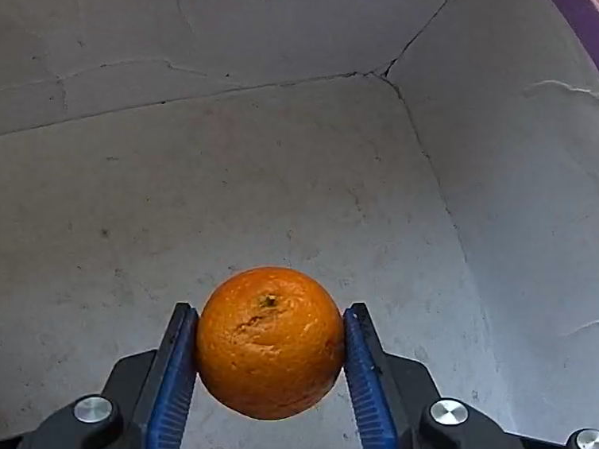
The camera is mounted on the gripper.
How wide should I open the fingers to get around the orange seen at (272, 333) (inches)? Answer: 1.3 inches.
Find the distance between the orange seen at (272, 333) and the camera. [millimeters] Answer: 103 millimeters.
